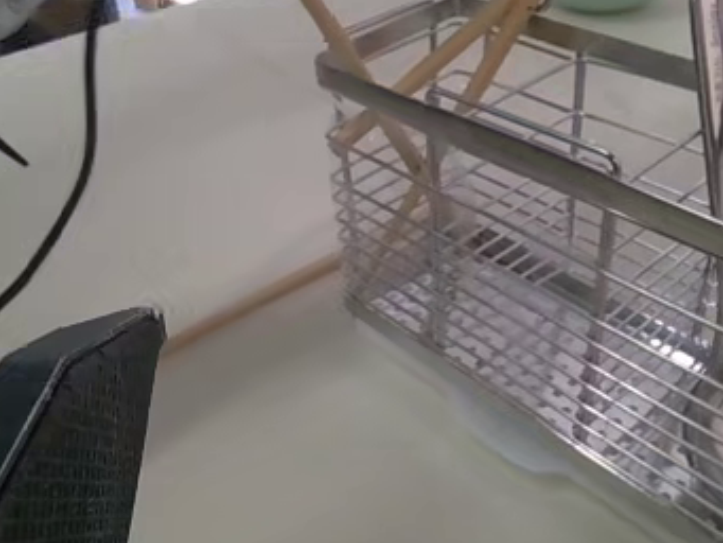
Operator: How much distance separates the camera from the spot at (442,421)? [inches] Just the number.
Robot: 14.1
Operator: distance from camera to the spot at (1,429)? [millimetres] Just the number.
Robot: 66
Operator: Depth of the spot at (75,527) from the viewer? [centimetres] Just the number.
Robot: 7.2
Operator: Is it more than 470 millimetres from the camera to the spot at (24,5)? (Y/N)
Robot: N
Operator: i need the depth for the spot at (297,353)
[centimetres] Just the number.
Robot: 39.8
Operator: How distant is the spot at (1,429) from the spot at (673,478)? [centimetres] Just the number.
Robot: 28.7
